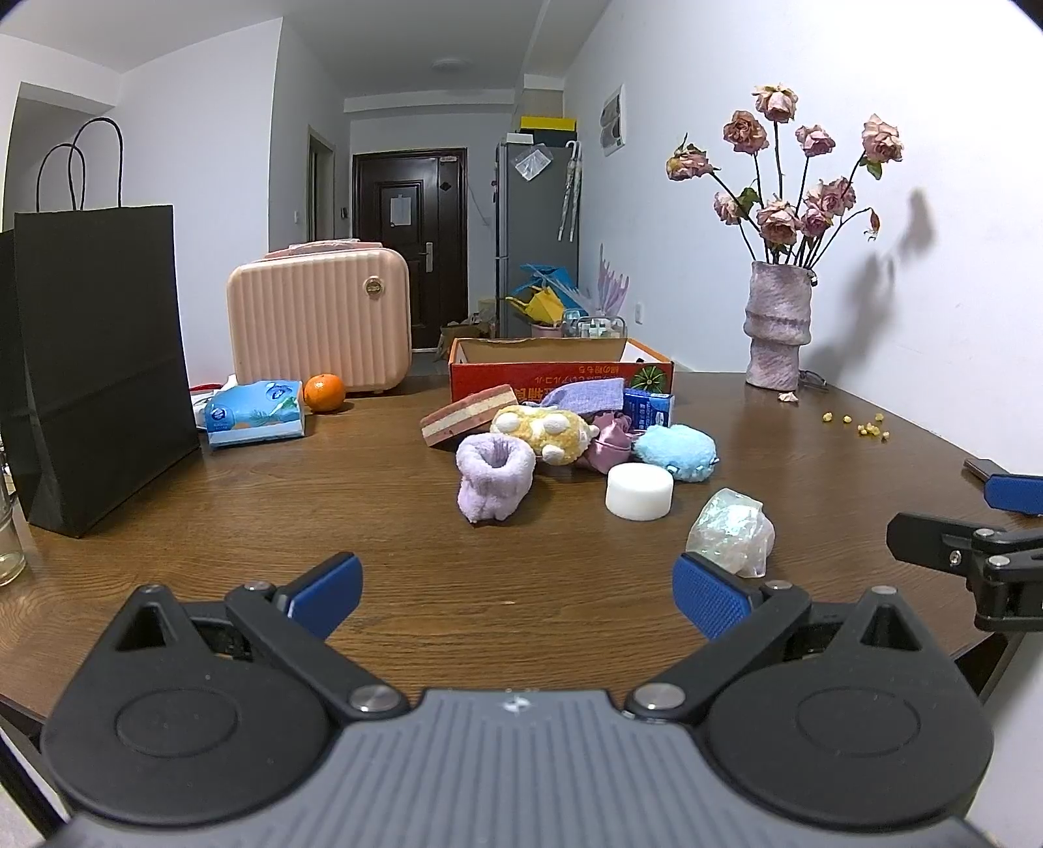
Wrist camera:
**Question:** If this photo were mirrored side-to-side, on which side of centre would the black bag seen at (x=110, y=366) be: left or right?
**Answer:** right

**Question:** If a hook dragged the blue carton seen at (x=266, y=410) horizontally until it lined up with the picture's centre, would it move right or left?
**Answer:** right

